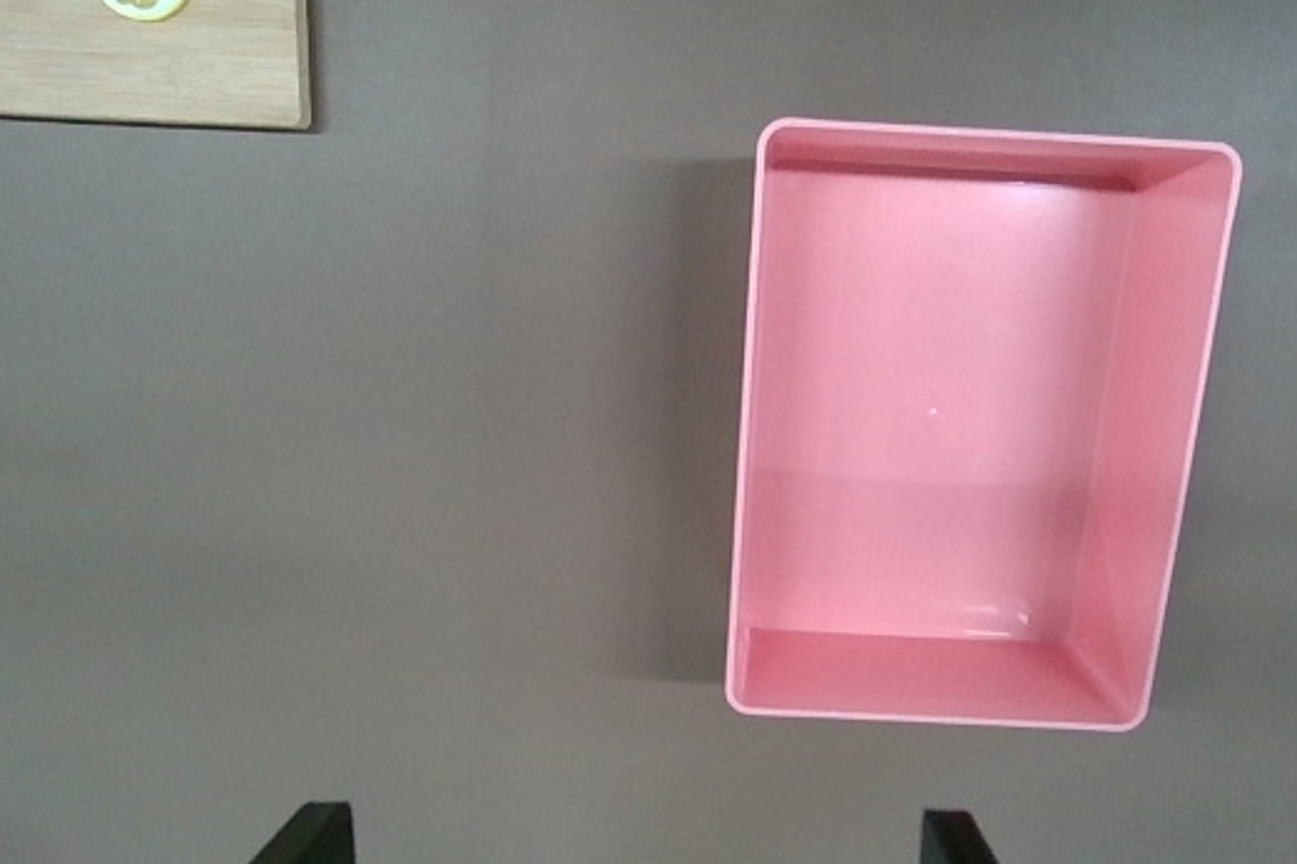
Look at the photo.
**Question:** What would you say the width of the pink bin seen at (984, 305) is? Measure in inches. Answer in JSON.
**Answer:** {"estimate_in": 10.0}

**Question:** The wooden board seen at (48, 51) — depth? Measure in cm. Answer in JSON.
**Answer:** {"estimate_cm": 54.6}

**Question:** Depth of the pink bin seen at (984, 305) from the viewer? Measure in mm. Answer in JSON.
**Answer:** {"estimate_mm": 585}

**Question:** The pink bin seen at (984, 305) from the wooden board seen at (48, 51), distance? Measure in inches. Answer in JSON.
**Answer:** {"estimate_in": 22.2}

